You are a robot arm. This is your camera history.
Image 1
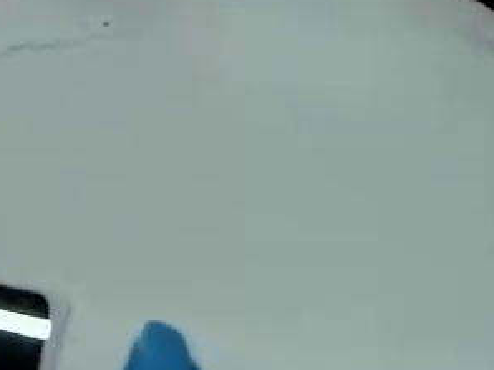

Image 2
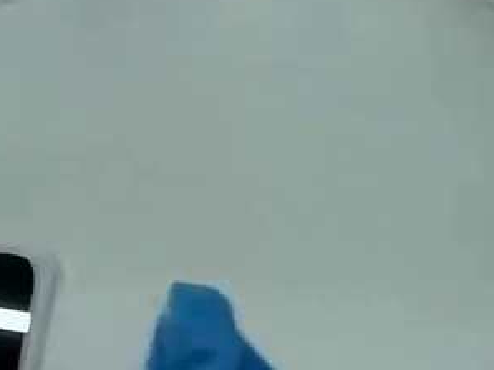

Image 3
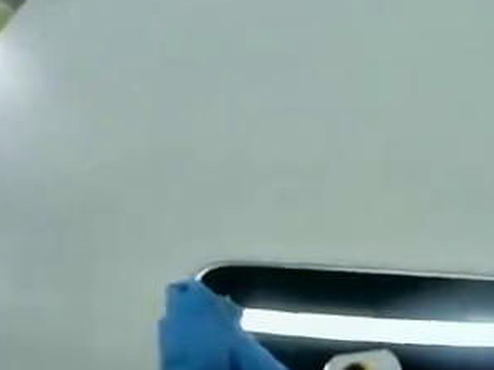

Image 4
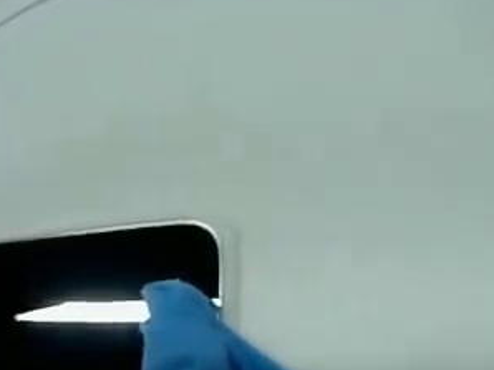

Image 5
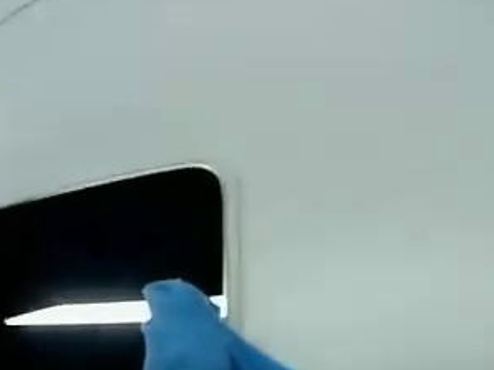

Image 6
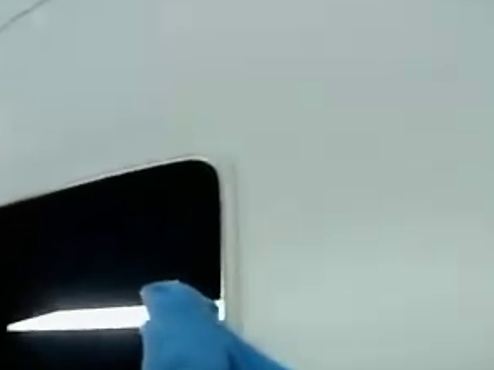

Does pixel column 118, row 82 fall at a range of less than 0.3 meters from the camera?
yep
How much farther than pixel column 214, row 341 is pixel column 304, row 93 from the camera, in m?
0.078 meters
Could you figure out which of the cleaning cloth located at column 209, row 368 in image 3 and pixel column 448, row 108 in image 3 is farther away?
pixel column 448, row 108 in image 3
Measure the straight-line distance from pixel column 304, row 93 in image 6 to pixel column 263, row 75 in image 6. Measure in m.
0.027 meters
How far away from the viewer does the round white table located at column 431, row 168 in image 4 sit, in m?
0.152 meters
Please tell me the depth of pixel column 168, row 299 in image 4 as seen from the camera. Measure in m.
0.115 meters
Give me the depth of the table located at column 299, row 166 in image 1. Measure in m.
0.274 meters
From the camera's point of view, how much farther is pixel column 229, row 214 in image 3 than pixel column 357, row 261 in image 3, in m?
0.029 meters
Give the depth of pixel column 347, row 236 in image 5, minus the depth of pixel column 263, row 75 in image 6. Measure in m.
-0.051 meters
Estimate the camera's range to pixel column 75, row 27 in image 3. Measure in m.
0.368 meters
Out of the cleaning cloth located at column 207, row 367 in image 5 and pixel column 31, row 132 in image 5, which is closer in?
the cleaning cloth located at column 207, row 367 in image 5
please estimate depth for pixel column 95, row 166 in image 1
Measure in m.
0.257 meters
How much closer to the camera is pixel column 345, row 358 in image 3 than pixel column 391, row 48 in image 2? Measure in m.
0.167 meters
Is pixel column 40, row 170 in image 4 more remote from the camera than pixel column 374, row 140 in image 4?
yep
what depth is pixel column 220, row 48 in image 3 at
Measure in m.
0.231 meters
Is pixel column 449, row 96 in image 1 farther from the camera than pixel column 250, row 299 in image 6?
yep
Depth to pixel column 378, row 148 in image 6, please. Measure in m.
0.158 meters
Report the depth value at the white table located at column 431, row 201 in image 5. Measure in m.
0.143 meters
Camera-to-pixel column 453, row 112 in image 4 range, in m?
0.165 meters
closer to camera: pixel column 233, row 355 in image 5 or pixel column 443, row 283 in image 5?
pixel column 233, row 355 in image 5
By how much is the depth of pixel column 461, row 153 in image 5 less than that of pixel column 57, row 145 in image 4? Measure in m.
0.046 meters
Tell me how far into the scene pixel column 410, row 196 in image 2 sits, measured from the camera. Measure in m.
0.183 meters
